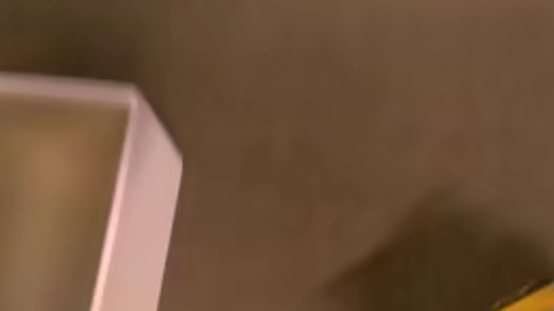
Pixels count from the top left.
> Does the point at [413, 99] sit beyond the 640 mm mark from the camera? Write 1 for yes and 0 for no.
0
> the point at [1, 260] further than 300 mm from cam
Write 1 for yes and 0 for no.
1
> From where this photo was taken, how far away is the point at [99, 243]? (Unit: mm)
378
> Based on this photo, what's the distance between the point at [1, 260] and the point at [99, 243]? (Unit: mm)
59
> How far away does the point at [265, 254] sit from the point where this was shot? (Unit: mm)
371
